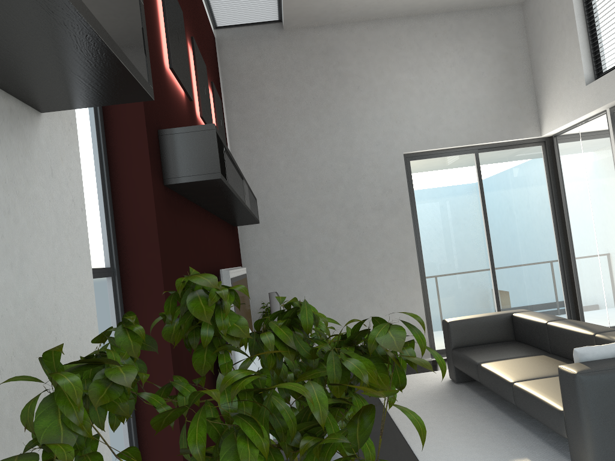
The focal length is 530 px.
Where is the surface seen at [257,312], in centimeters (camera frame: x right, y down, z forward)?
(-64, 104, 677)

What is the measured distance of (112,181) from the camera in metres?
2.58

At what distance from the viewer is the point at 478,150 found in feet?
23.3

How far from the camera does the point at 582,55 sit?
5916 millimetres

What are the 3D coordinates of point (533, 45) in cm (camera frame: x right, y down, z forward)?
(294, -240, 693)

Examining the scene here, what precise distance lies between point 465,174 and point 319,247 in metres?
2.18

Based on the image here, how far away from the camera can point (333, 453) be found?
22.7 inches

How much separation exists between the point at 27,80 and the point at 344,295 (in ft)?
19.2

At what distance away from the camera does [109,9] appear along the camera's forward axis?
1134 millimetres

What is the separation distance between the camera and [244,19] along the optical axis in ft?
22.3

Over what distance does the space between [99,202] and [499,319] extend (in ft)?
14.5

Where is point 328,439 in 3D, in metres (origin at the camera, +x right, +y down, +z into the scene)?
(0.02, 0.22, 0.57)

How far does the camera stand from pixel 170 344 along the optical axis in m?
2.54

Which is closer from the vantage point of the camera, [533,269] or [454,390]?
[454,390]

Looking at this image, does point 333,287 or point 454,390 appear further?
point 333,287

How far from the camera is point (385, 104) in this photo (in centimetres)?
698

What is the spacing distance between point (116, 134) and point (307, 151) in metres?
4.45

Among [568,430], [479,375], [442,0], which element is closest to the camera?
[568,430]

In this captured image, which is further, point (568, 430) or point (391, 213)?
point (391, 213)

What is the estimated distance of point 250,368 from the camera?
293 cm

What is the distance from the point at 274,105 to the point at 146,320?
4.85 metres

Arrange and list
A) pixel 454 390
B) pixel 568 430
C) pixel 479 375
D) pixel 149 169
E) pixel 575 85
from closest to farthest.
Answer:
1. pixel 149 169
2. pixel 568 430
3. pixel 479 375
4. pixel 454 390
5. pixel 575 85

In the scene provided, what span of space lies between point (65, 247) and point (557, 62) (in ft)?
21.3
